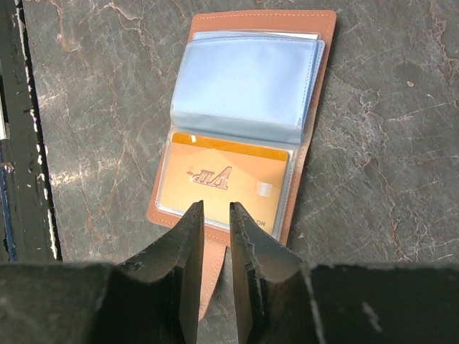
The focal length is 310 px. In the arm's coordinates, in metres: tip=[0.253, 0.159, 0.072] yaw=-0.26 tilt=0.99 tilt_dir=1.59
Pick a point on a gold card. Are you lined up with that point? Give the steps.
Gold card: at (219, 171)
Spot straight below the gripper: (253, 201)
Gap right in the image ≈ -0.021 m
Gap up in the image ≈ 0.019 m
Image right, in the arm's axes = (cos(yaw), sin(yaw)) = (cos(-0.26), sin(-0.26)) = (0.966, -0.257)
Image up, in the arm's axes = (-sin(yaw), cos(yaw)) = (0.257, 0.966)
Move = gap right × image right + gap up × image up = -0.021 × (0.966, -0.257) + 0.019 × (0.257, 0.966) = (-0.015, 0.024) m
Goal = tip + move = (0.253, 0.159) + (-0.015, 0.024) = (0.238, 0.183) m
Length of the move = √((-0.015)² + 0.024²) = 0.028 m
Lined up (within 0.02 m)? 0.028 ≥ 0.02, so no
